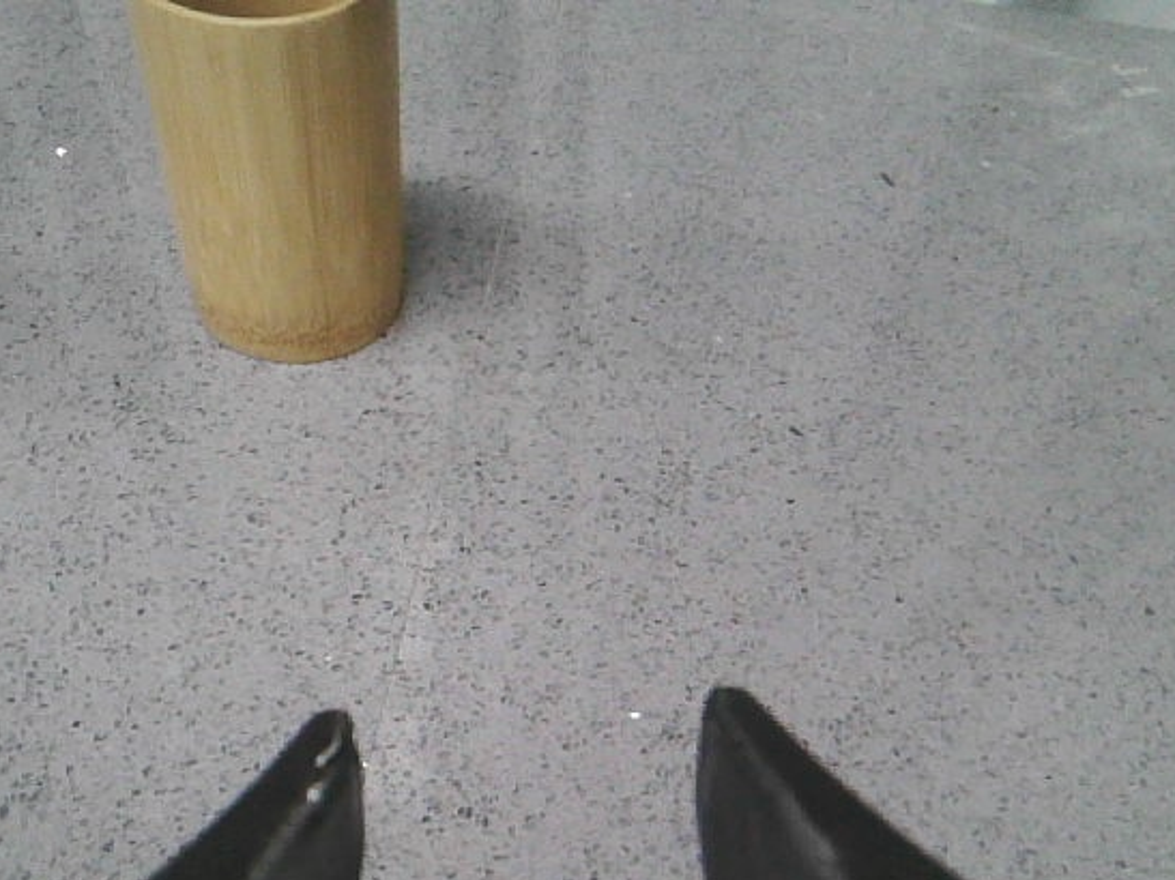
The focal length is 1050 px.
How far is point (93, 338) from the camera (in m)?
0.384
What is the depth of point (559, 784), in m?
0.293
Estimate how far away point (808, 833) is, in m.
0.083
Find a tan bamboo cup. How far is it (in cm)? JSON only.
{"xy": [273, 95], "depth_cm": 30.3}
